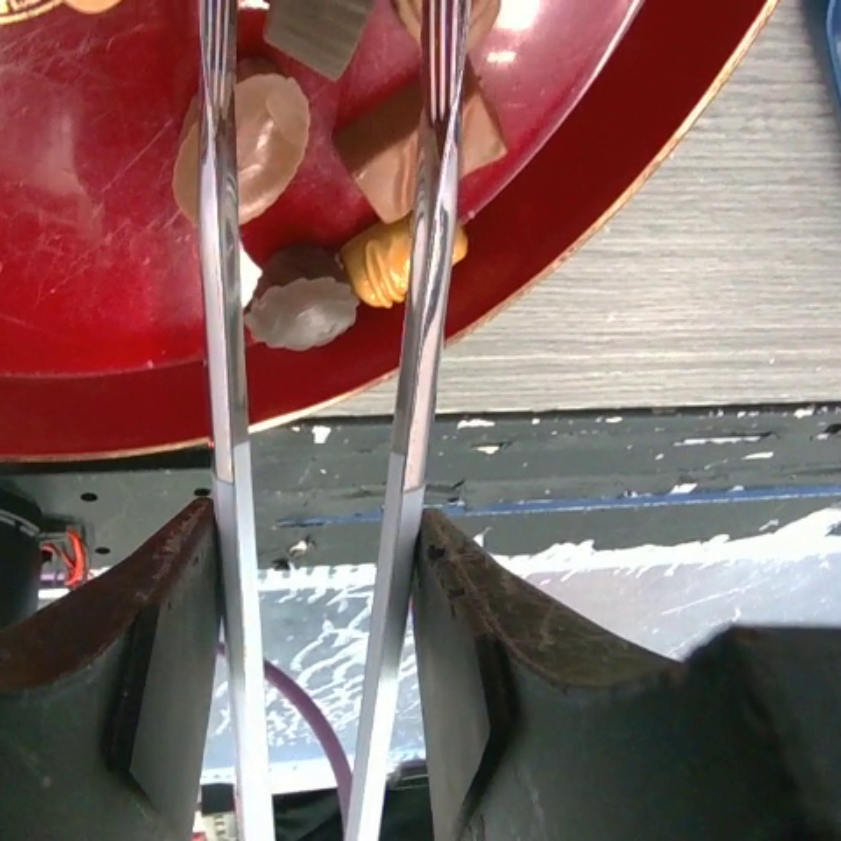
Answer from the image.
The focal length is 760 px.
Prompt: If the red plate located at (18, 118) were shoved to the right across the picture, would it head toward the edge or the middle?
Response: the middle

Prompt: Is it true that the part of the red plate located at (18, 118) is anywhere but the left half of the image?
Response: no

